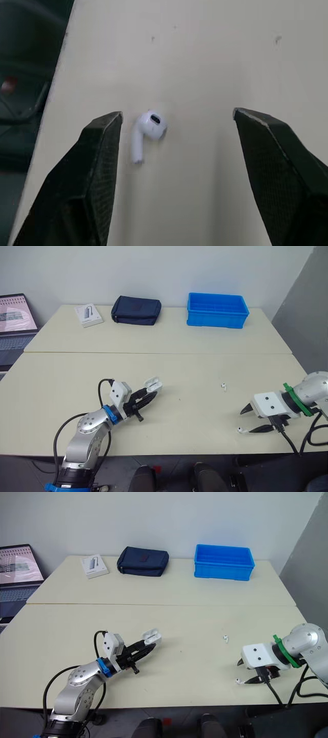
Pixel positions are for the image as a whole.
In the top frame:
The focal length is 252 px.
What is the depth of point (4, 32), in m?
0.29
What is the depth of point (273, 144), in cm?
7.1
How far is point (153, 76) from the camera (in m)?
0.16
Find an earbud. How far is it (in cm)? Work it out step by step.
Location: (149, 127)
Opposite edges: (131, 150), (160, 114)
Apparent size = sqrt((160 - 131)^2 + (150 - 114)^2) = 46 px
Actual size ≈ 2.8 cm
Distance = focal length * actual size / apparent size = 252 * 2.8 / 46 = 15.3 cm
